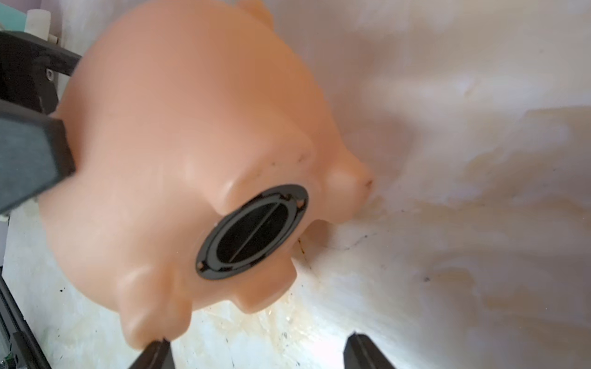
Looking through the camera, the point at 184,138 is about 0.079 meters away.
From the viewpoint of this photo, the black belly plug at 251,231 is 0.102 meters away.
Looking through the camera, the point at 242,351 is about 0.176 meters away.
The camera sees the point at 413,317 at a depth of 0.130 meters.
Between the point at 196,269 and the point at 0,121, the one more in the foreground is the point at 0,121.
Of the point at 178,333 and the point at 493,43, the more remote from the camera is the point at 493,43.
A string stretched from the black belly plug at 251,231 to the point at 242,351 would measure 0.105 meters.
